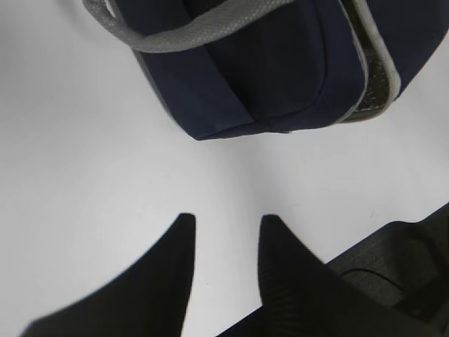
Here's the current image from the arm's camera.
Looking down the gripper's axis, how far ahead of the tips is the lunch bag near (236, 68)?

About 106 millimetres

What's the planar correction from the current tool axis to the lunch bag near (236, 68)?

Right by 4 millimetres / up by 49 millimetres

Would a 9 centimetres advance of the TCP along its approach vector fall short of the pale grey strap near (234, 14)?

No

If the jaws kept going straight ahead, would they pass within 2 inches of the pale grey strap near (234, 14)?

No

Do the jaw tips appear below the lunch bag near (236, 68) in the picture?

Yes

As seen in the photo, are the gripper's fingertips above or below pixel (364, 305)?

Above

